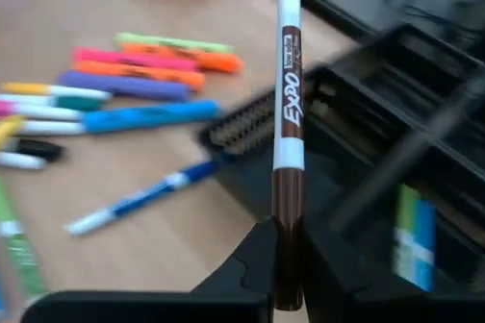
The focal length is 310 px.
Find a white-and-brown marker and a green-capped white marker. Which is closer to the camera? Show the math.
White-and-brown marker: pixel (288, 161), depth ~ 10.7 cm
Green-capped white marker: pixel (11, 232), depth ~ 21.5 cm
Depths: 10.7 < 21.5
Answer: white-and-brown marker
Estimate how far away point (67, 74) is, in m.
0.301
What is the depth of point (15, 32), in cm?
35.4
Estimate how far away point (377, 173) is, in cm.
23.6
